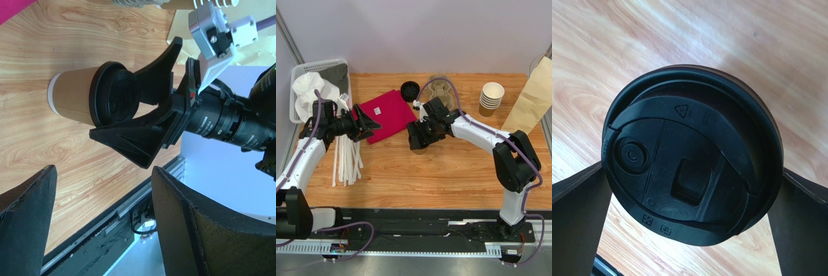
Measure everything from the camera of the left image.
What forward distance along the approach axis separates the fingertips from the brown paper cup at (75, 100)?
6.0 inches
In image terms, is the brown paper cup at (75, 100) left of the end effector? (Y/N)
Y
